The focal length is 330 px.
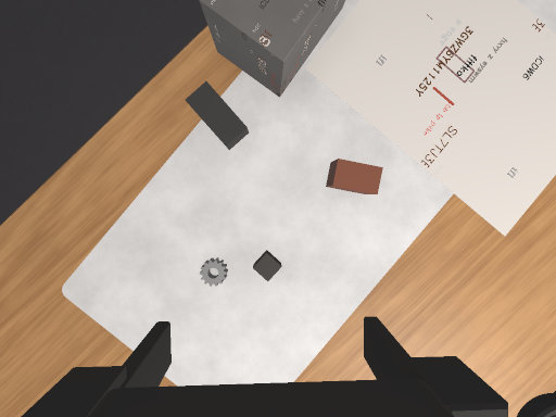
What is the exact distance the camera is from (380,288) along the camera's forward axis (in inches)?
14.96

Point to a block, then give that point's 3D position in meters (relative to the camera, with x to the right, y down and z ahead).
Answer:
(267,265), at (-0.011, 0.060, 0.351)

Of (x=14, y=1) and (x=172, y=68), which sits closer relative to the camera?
(x=172, y=68)

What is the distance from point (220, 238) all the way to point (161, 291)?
0.294 ft

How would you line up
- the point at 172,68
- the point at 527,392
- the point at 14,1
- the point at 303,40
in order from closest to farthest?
the point at 303,40
the point at 172,68
the point at 527,392
the point at 14,1

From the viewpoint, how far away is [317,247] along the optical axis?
14.72 inches

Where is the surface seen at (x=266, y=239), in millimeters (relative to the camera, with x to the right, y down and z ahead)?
(-13, 35, 372)

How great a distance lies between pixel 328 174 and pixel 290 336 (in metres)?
0.188

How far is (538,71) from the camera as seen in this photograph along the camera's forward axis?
373 mm

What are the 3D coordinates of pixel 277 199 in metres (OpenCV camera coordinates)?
(-0.001, -0.010, 0.370)

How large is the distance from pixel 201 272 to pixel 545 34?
0.466m

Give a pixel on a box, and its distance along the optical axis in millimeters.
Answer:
[269, 35], 267 millimeters

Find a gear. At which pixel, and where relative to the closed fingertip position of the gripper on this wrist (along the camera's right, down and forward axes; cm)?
(211, 277), offset (-6.8, 1.5, 20.8)

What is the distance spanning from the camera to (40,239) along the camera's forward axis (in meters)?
0.367

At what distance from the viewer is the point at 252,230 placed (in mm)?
371

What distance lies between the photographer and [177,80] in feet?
1.196

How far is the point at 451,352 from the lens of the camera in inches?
15.17

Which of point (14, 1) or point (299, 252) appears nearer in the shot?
point (299, 252)

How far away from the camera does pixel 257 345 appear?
0.376 m

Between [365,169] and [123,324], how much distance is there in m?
0.313
